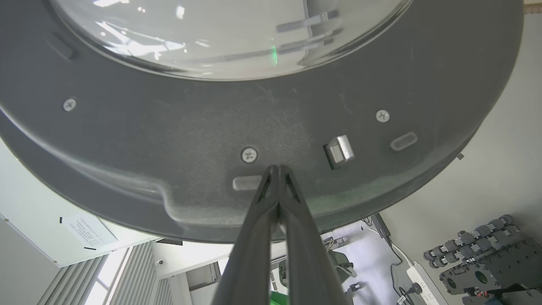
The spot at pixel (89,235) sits 46.4 cm from the camera.
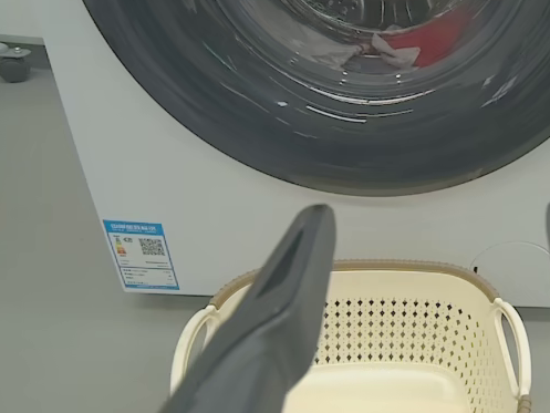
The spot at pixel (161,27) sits 43.5 cm from the camera.
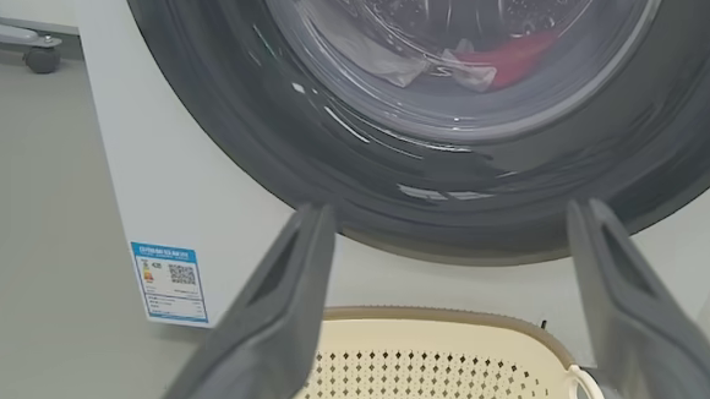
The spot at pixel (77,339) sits 63.9 cm from the camera.
